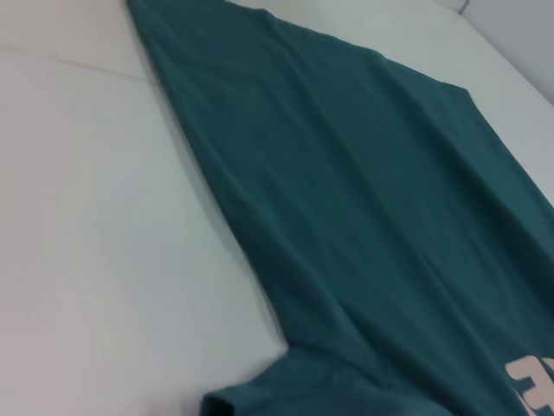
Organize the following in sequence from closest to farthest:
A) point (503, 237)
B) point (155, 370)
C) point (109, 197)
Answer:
point (155, 370) < point (109, 197) < point (503, 237)

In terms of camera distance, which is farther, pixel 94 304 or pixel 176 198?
pixel 176 198

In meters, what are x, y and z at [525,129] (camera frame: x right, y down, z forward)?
(0.396, -0.127, 0.829)

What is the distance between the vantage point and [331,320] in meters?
0.319

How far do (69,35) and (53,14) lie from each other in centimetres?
2.8

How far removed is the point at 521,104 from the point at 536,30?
0.284m

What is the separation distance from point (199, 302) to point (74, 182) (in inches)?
3.91

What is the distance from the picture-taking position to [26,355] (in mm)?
222

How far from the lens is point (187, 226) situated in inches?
12.55

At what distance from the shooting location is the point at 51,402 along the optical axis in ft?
0.701

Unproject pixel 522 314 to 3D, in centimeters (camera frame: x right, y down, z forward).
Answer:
(20.2, 8.3, 43.0)

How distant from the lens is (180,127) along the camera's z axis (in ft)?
1.269

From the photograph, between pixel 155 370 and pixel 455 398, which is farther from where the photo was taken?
pixel 455 398

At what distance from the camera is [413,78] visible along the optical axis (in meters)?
0.723

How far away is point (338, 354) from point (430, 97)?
496mm

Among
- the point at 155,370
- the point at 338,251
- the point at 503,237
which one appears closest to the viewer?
the point at 155,370

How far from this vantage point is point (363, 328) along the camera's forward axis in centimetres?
32.6

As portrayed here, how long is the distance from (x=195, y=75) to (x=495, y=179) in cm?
36.9

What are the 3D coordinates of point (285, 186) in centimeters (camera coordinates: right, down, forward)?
(1.0, -1.8, 39.4)

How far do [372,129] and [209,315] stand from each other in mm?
331

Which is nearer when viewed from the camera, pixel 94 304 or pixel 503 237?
pixel 94 304

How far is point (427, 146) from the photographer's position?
1.903 feet

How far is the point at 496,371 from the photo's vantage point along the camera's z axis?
35.4 cm
